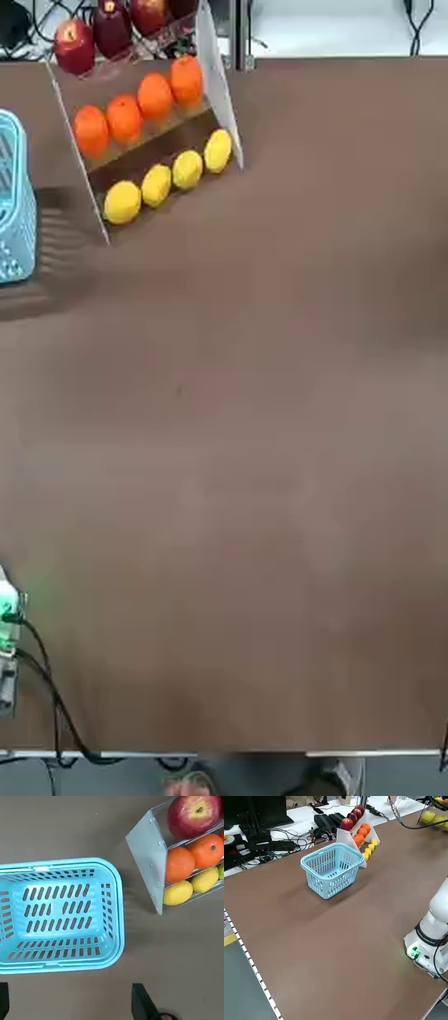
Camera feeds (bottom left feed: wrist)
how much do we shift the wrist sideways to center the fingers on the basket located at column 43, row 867 7.5 cm left.
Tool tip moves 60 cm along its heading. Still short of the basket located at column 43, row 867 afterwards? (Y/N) N.
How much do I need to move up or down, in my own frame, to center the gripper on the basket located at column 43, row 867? 11.9 cm up.
